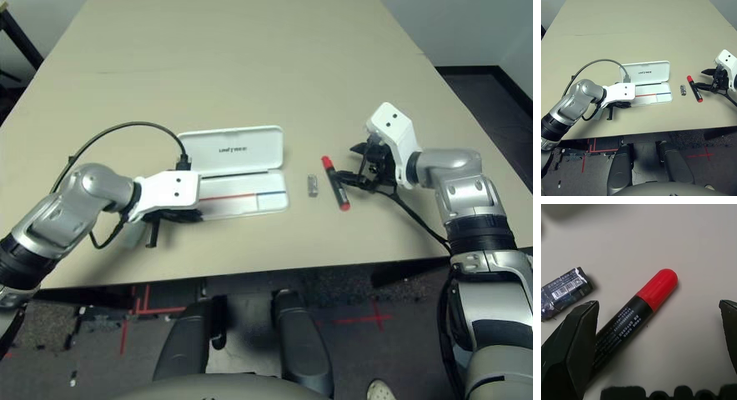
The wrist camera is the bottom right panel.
A gripper closing on the red cap seen at 658,290 needs an opening of about 1.7 centimetres.
The red cap seen at 658,290 has a depth from the camera of 14.3 centimetres.
